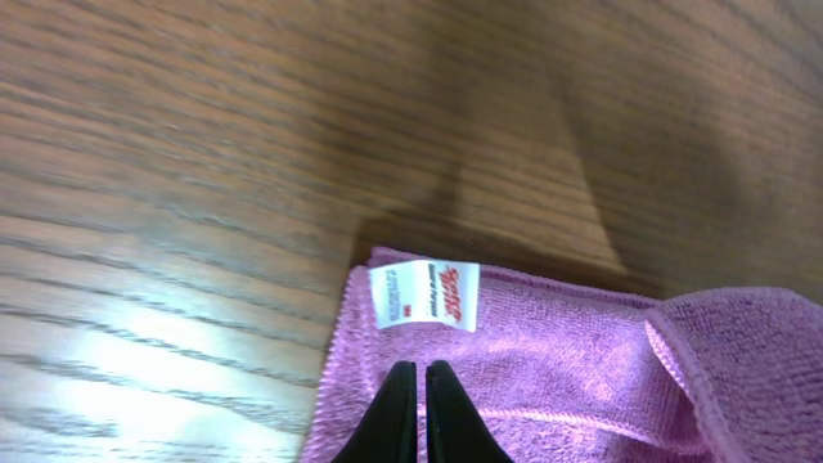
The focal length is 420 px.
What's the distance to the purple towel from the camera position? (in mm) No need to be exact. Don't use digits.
one hundred sixty-four millimetres
